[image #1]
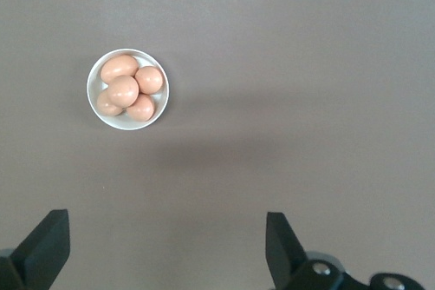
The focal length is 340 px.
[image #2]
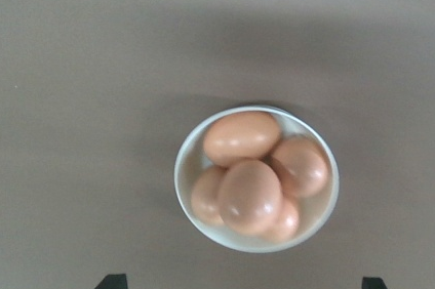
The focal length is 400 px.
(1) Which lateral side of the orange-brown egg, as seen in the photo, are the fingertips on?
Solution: left
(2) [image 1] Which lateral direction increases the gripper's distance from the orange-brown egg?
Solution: right
